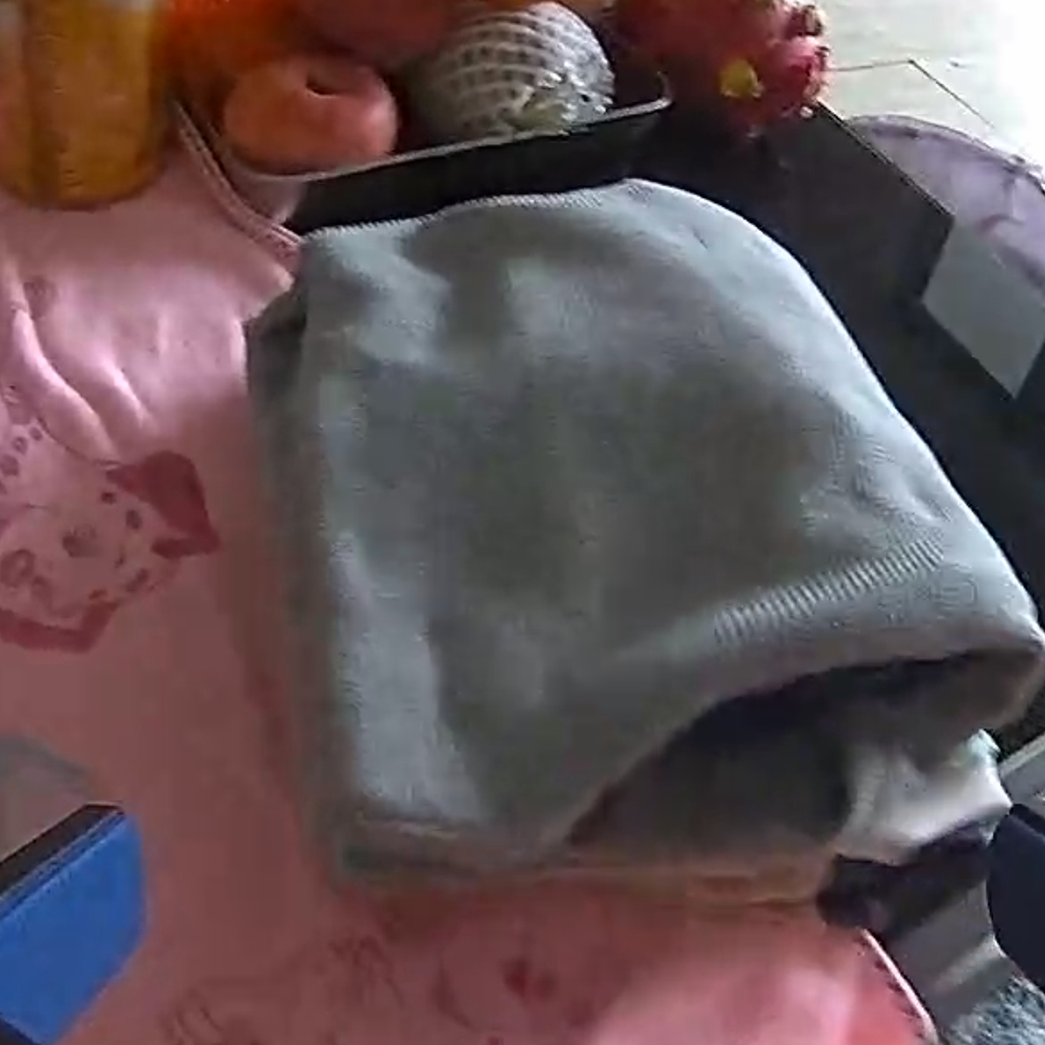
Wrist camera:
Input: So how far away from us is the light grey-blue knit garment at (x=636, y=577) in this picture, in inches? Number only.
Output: 14.9
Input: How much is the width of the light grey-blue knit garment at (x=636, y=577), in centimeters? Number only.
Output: 20.7
